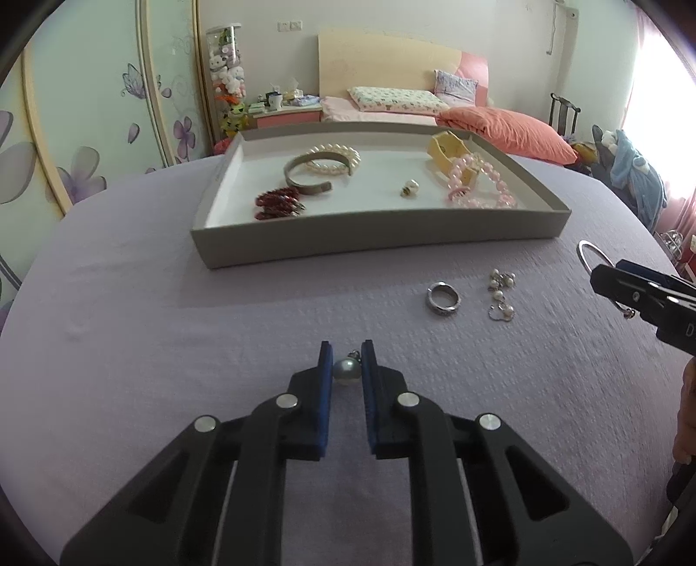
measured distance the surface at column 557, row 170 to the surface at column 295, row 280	543 mm
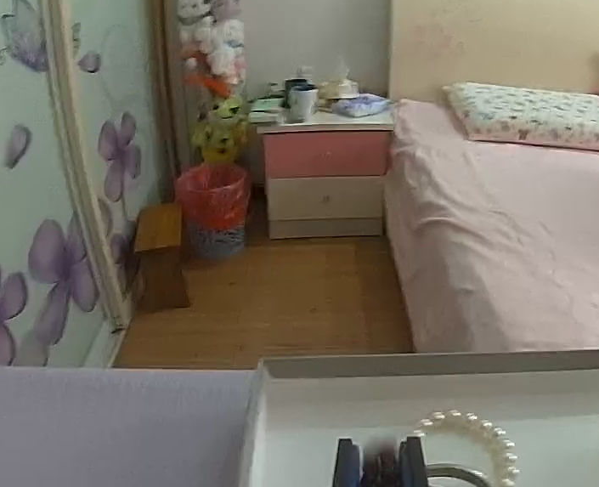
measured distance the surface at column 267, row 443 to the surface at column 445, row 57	1925 mm
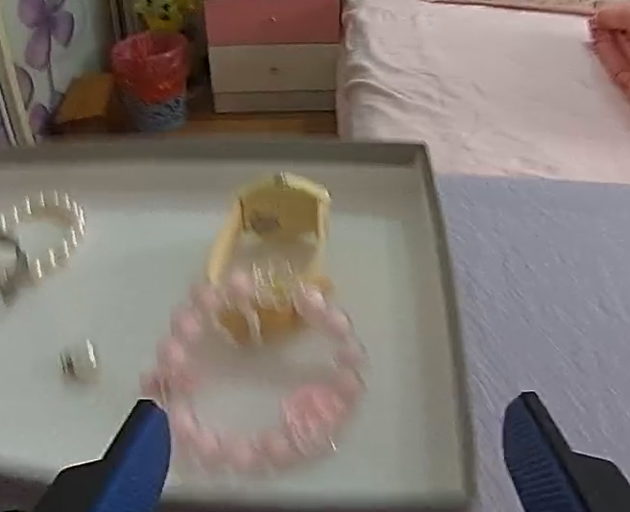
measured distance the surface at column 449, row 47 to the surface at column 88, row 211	1175 mm
